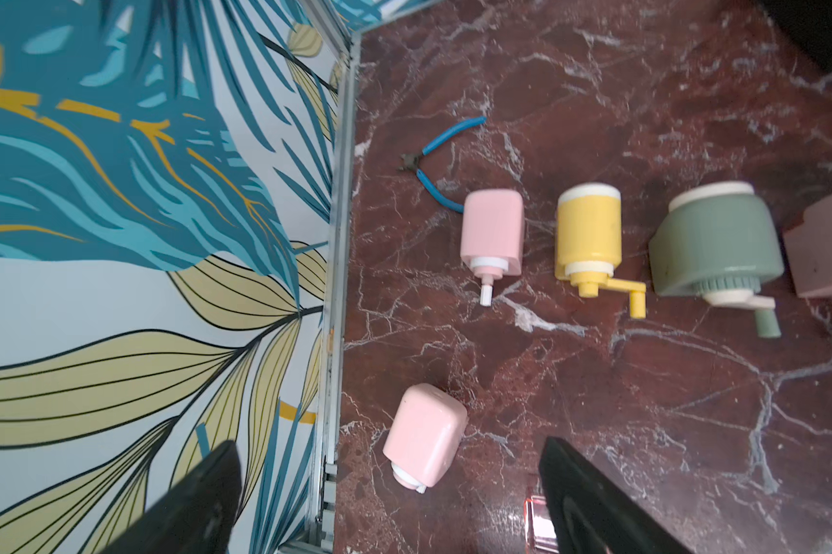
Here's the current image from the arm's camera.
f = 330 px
Estimate how much forward motion is left before the fingertips come level with the lone pink sharpener at pixel (422, 438). -> 5.0 in.
How far is the lone pink sharpener at pixel (422, 438) laterally from where the fingertips are? -> Right 1.1 in.
